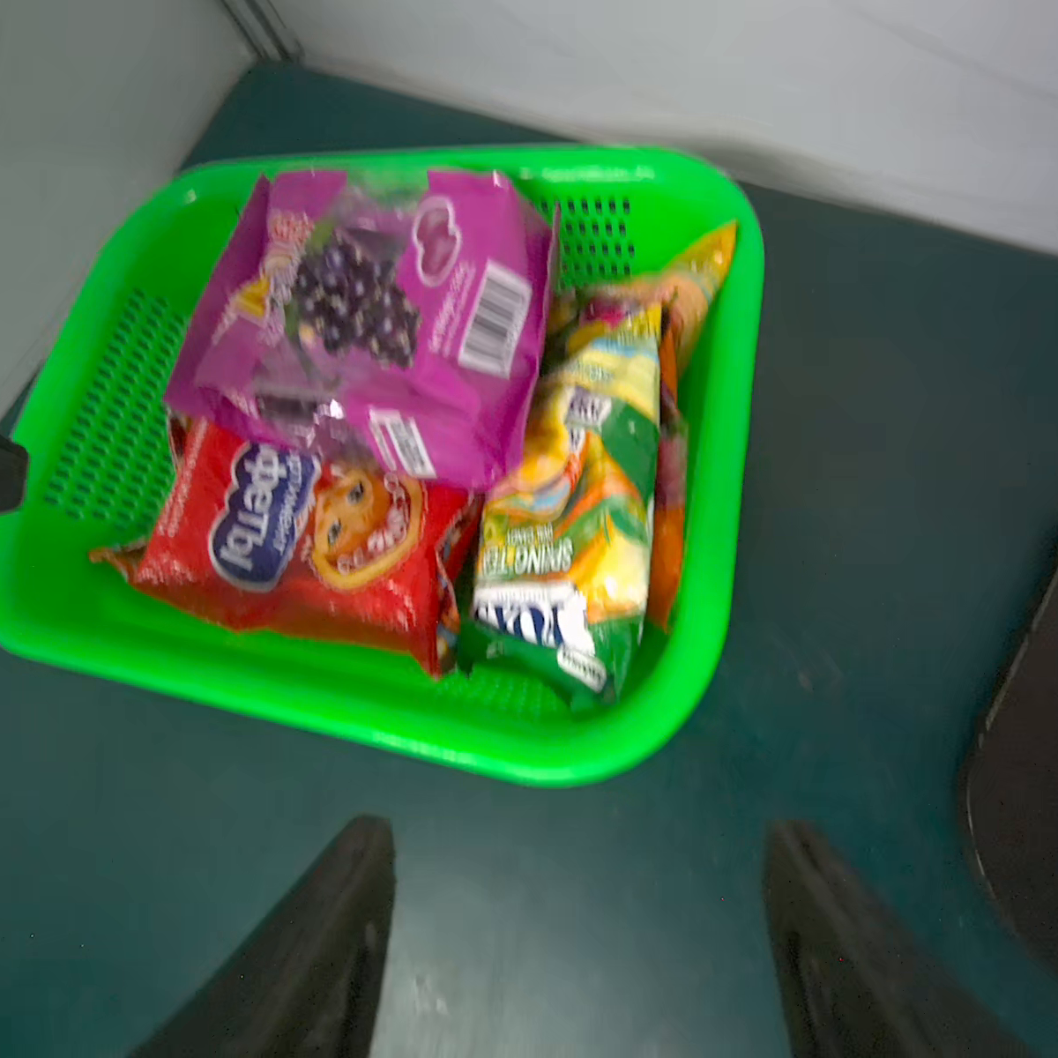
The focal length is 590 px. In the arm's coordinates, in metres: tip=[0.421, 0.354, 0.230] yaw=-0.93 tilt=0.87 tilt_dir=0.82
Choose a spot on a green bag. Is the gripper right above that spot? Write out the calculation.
Green bag: at (571, 514)
Where the gripper would land: (648, 810)
Error right in the image ~ -0.019 m
Error up in the image ~ 0.108 m
Image right, in the arm's axes = (cos(yaw), sin(yaw)) = (cos(-0.93), sin(-0.93)) = (0.598, -0.802)
Image up, in the arm's axes = (-sin(yaw), cos(yaw)) = (0.802, 0.598)
Move = error right * image right + error up * image up = -0.019 * (0.598, -0.802) + 0.108 * (0.802, 0.598) = (0.075, 0.080) m
Target = tip + move = (0.421, 0.354) + (0.075, 0.080) = (0.496, 0.434) m
Length of the move = sqrt(0.075**2 + 0.080**2) = 0.110 m
Lined up (within 0.02 m)? 0.110 >= 0.02, so no
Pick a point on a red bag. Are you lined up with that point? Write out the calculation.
Red bag: at (295, 558)
Where the gripper would land: (648, 810)
Error right in the image ~ -0.175 m
Error up in the image ~ 0.113 m
Image right, in the arm's axes = (cos(yaw), sin(yaw)) = (cos(-0.93), sin(-0.93)) = (0.598, -0.802)
Image up, in the arm's axes = (-sin(yaw), cos(yaw)) = (0.802, 0.598)
Move = error right * image right + error up * image up = -0.175 * (0.598, -0.802) + 0.113 * (0.802, 0.598) = (-0.014, 0.208) m
Target = tip + move = (0.421, 0.354) + (-0.014, 0.208) = (0.407, 0.562) m
Length of the move = sqrt((-0.014)**2 + 0.208**2) = 0.208 m
Lined up (within 0.02 m)? 0.208 >= 0.02, so no
